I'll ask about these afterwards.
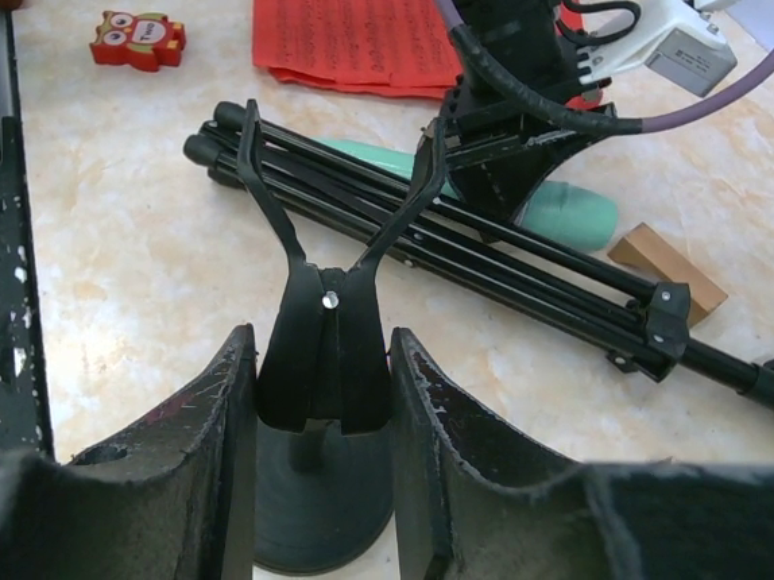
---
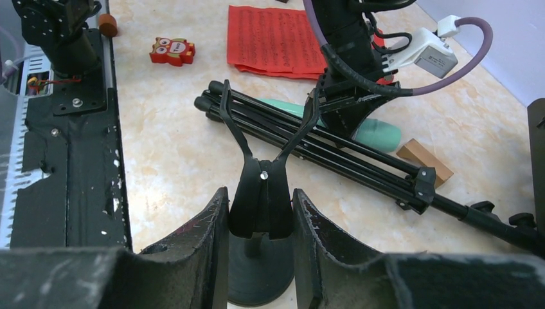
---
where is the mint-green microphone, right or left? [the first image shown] right
